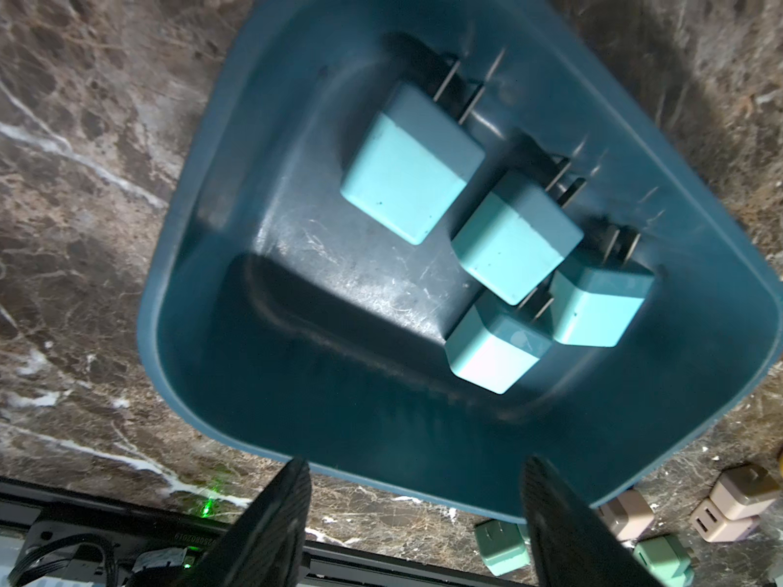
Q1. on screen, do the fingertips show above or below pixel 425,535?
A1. In the frame, the fingertips are above pixel 425,535.

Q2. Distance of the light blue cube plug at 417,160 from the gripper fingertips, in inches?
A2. I'd put it at 3.8 in.

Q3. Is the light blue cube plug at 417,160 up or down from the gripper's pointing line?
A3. You'd move up.

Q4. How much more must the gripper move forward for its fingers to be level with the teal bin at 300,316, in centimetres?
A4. 8.7 cm more.

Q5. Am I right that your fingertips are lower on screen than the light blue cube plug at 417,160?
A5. Yes.

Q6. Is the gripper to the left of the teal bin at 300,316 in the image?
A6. no

